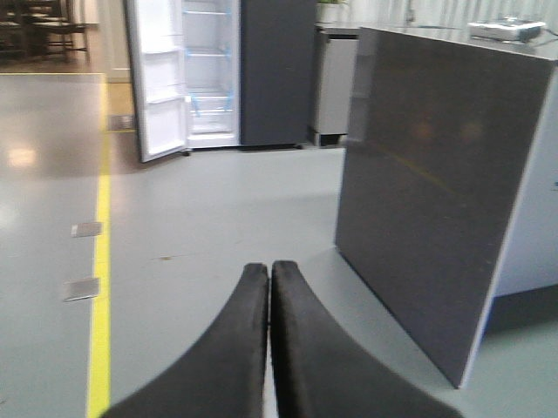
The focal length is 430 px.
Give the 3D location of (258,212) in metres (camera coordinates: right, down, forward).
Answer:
(-0.052, 0.107, 2.164)

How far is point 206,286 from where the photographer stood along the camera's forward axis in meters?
1.597

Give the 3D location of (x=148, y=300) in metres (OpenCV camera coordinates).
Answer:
(-0.420, 0.385, 1.513)

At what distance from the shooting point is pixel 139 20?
225.6 centimetres

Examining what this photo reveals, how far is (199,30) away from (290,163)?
1180 millimetres

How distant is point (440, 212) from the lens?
48.24 inches

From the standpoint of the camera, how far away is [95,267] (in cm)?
168.4

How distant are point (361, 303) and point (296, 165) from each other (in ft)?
4.437

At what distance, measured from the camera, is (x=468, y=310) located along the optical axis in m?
1.167

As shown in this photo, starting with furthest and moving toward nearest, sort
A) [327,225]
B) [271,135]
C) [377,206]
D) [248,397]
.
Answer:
1. [271,135]
2. [327,225]
3. [377,206]
4. [248,397]

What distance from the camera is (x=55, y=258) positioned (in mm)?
1731

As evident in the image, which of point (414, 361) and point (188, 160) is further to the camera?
point (188, 160)

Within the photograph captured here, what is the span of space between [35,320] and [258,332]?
5.158ft

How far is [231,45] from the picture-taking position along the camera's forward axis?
2795 mm

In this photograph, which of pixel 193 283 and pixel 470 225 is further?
pixel 193 283

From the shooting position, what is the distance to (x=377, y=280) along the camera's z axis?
5.219 ft

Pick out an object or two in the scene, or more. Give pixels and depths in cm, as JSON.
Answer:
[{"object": "fridge", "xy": [214, 78], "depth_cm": 322.5}]

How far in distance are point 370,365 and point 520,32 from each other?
4.451 ft
